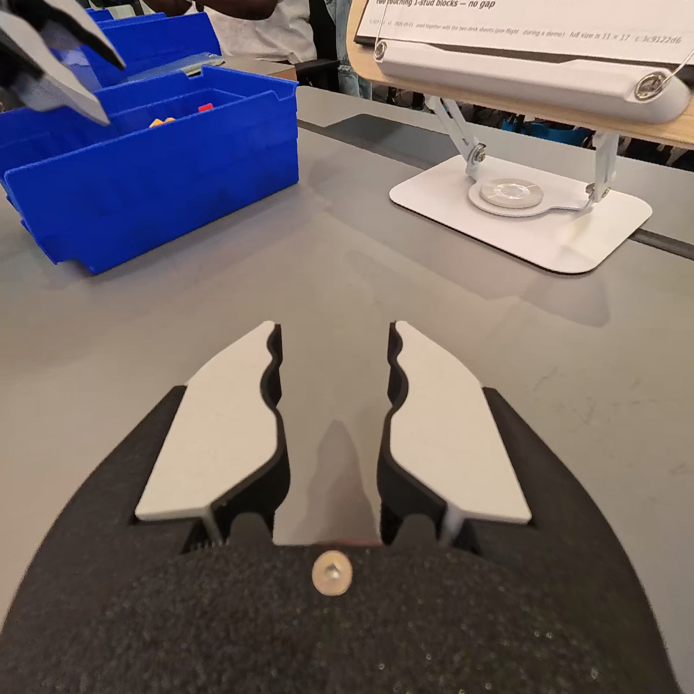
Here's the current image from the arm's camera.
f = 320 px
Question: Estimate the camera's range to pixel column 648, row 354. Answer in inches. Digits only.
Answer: 9

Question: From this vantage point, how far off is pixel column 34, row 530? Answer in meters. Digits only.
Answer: 0.17

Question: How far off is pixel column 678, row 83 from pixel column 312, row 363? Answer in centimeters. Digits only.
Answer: 24

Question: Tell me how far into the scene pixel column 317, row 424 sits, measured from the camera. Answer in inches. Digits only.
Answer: 8

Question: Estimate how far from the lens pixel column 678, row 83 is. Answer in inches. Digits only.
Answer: 7

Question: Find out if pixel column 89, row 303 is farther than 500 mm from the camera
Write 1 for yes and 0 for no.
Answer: 0

